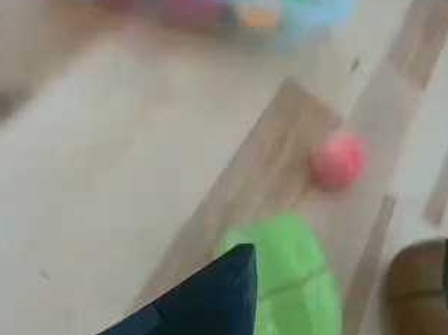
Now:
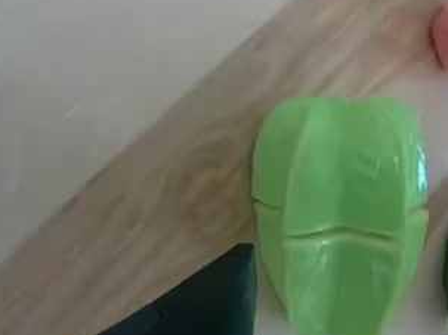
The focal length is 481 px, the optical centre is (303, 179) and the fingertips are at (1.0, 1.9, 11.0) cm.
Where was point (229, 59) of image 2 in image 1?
[186, 226]
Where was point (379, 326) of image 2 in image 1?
out of view
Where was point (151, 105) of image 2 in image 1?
[147, 263]
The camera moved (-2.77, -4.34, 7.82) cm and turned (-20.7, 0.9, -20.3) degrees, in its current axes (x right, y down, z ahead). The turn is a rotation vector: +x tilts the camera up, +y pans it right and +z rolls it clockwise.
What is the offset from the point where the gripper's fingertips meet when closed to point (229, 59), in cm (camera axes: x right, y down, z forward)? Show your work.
In image 1: (186, 226)
Lens distortion: small
Corrected for the turn = (186, 226) rotated by (20.7, -0.9, 20.3) degrees = (195, 4)
Shift in y = 4 − 59 = -55 px
Pixels from centre = 4 − 179 = -175 px
Depth = (focal length × move down − pixels from centre × move ahead) ÷ shift = (481 × (-4.34) − (-175) × 7.82) ÷ (-55) = (-2087.54 − (-1368.5)) ÷ (-55) = -719.04 ÷ (-55) = 13.1 cm
Right of the camera = (x − centre x) × depth ÷ focal length = (229 − 303) × 13.1 ÷ 481 = -2.0 cm
Down from the camera = (y − centre y) × depth ÷ focal length = (59 − 179) × 13.1 ÷ 481 = -3.3 cm
Offset = (right, down, depth) − fingertips = (-2.0, -3.3, 13.1) − (1.0, 1.9, 11.0) = (-3.0, -5.2, 2.1) cm
Between the fingers? no
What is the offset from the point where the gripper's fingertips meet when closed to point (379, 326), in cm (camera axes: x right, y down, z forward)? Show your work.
In image 1: out of view, so can't triangulate
Depth by eye ≈ 13.1 cm
Right of the camera = (x − centre x) × depth ÷ focal length = (379 − 303) × 13.1 ÷ 481 = 2.1 cm
Down from the camera = (y − centre y) × depth ÷ focal length = (326 − 179) × 13.1 ÷ 481 = 4.0 cm
Offset = (right, down, depth) − fingertips = (2.1, 4.0, 13.1) − (1.0, 1.9, 11.0) = (1.1, 2.1, 2.1) cm
Between the fingers? no
